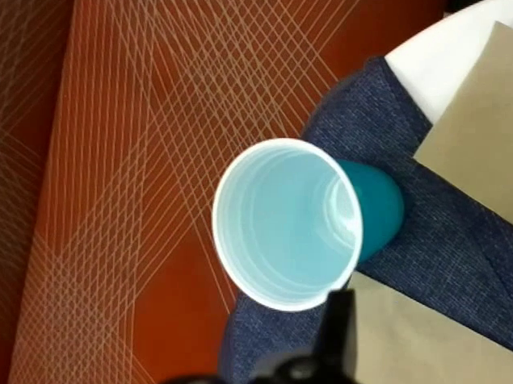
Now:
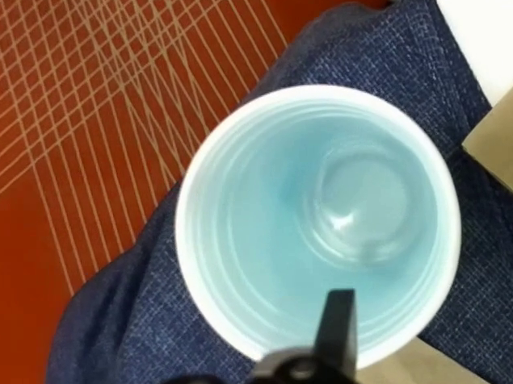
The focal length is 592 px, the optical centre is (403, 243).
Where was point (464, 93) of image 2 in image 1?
[412, 121]
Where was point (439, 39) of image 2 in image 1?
[391, 88]
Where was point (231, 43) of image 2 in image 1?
[312, 108]
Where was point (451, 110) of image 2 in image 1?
[408, 134]
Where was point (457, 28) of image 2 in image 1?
[403, 78]
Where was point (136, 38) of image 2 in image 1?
[249, 118]
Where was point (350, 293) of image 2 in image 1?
on the gripper
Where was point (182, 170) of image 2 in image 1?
hidden
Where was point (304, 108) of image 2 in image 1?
[275, 153]
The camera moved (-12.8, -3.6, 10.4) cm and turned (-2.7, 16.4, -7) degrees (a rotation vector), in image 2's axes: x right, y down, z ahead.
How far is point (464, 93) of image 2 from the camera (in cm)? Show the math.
Same point in image 1: (412, 121)
Lens distortion: small
With the camera's turn undone = (412, 121) rotated by (2.7, -16.4, 7) degrees = (256, 78)
Disparity in x = 256 - 464 = -208 px
Pixels from centre = 256 - 403 = -147 px
Depth = (focal length × move right - pixels from centre × move ahead) / disparity = (592 × (-12.8) - (-147) × 10.4) / (-208) = (-7577.6 - (-1528.8)) / (-208) = -6048.8 / (-208) = 29.1 cm
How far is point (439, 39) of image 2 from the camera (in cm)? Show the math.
Same point in image 1: (391, 88)
Lens distortion: small
With the camera's turn undone = (391, 88) rotated by (2.7, -16.4, 7) degrees = (237, 39)
Disparity in x = 237 - 439 = -202 px
Pixels from centre = 237 - 403 = -166 px
Depth = (focal length × move right - pixels from centre × move ahead) / disparity = (592 × (-12.8) - (-166) × 10.4) / (-202) = (-7577.6 - (-1726.4)) / (-202) = -5851.2 / (-202) = 29.0 cm
